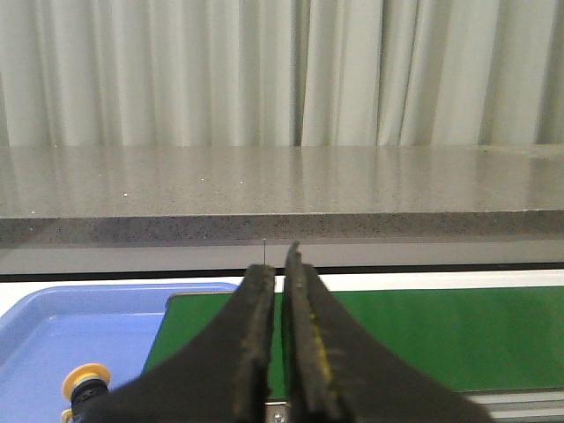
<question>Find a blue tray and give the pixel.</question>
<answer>(x=53, y=327)</answer>
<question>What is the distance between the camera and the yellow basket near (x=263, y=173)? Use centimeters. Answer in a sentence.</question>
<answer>There isn't a yellow basket in this view.</answer>
